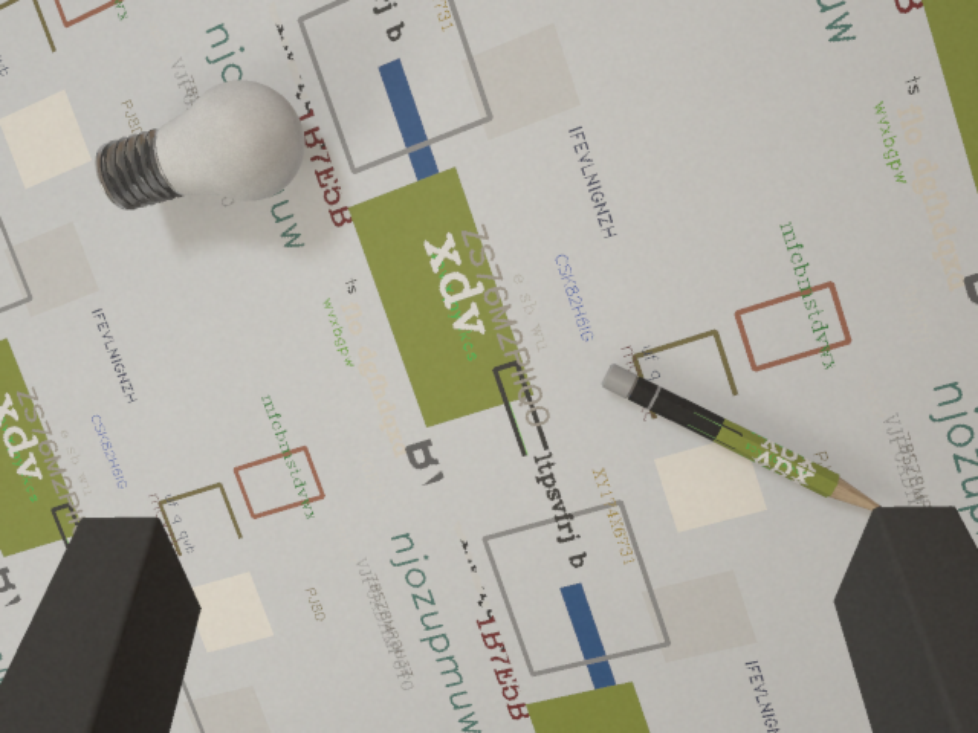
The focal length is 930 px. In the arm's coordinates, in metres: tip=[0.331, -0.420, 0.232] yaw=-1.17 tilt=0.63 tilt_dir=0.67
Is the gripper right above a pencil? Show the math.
Pencil: pixel (734, 437)
Spot straight below the gripper: (632, 322)
Gap right in the image ≈ 0.036 m
Gap up in the image ≈ -0.039 m
Image right, in the arm's axes = (cos(yaw), sin(yaw)) = (cos(-1.17), sin(-1.17)) = (0.390, -0.921)
Image up, in the arm's axes = (-sin(yaw), cos(yaw)) = (0.921, 0.390)
Move = gap right · image right + gap up · image up = 0.036 · (0.390, -0.921) + (-0.039) · (0.921, 0.390) = (-0.022, -0.048) m
New position = tip + move = (0.331, -0.420) + (-0.022, -0.048) = (0.309, -0.468) m
Distance to move = √((-0.022)² + (-0.048)²) = 0.053 m
Lined up (within 0.02 m)? 0.053 ≥ 0.02, so no
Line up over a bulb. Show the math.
Bulb: pixel (208, 150)
Spot straight below the gripper: (632, 322)
Gap right in the image ≈ -0.138 m
Gap up in the image ≈ 0.063 m
Image right, in the arm's axes = (cos(yaw), sin(yaw)) = (cos(-1.17), sin(-1.17)) = (0.390, -0.921)
Image up, in the arm's axes = (-sin(yaw), cos(yaw)) = (0.921, 0.390)
Move = gap right · image right + gap up · image up = -0.138 · (0.390, -0.921) + 0.063 · (0.921, 0.390) = (0.004, 0.152) m
New position = tip + move = (0.331, -0.420) + (0.004, 0.152) = (0.335, -0.268) m
Distance to move = √(0.004² + 0.152²) = 0.152 m
Lined up before moving (within 0.02 m)? 0.152 ≥ 0.02, so no
